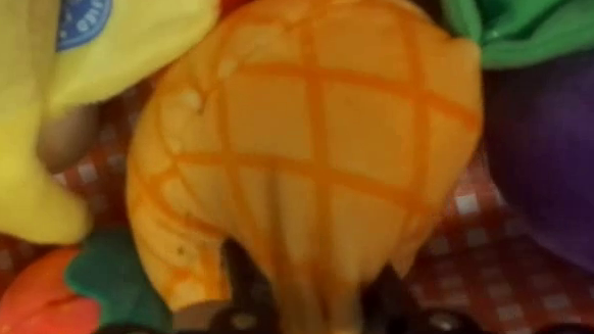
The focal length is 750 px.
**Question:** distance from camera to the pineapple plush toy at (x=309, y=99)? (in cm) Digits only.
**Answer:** 15.7

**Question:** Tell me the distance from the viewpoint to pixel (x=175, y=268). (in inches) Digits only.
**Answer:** 6.6

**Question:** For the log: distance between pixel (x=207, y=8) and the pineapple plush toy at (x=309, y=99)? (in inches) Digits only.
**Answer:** 1.2

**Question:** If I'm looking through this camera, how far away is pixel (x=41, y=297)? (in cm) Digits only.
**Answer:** 18.1

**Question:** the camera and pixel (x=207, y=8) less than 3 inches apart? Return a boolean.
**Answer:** False

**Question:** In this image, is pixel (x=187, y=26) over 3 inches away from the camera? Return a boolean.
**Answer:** True

